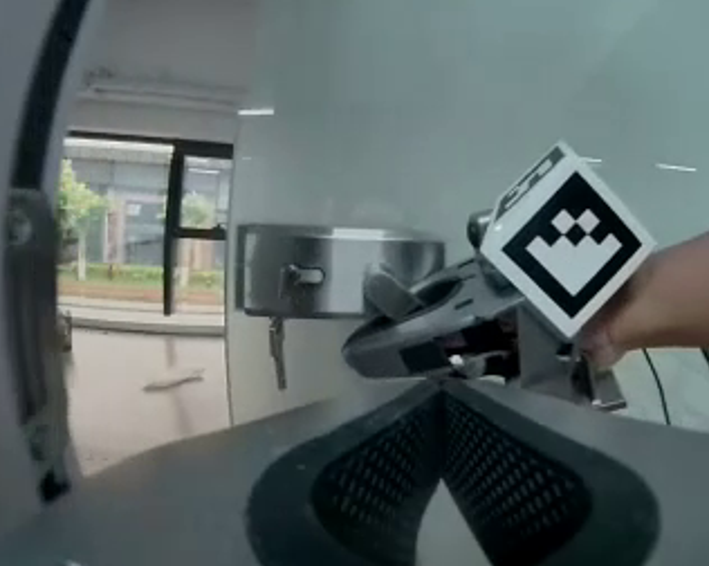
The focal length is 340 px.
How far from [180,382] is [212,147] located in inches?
85.63

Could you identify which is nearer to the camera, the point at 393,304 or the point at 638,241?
the point at 638,241

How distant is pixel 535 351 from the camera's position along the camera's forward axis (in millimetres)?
161

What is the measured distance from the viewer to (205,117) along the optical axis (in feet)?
9.892

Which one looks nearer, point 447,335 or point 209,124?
point 447,335

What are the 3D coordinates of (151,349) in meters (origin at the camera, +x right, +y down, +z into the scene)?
(-1.684, 0.587, 2.775)

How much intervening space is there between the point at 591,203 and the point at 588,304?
48mm

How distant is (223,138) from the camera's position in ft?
10.135

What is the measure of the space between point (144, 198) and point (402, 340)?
377.0 cm

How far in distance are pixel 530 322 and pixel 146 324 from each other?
3.656 m

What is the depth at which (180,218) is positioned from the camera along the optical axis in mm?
3298

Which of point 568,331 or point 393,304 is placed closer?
point 568,331

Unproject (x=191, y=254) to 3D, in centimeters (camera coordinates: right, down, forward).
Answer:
(-163.7, -23.7, 338.3)

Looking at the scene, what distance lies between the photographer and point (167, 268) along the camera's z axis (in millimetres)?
3333

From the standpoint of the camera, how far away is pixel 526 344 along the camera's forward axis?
0.530ft

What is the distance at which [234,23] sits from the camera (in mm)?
2630

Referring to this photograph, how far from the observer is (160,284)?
3379mm

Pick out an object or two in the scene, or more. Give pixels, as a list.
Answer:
- lock plate [330, 263]
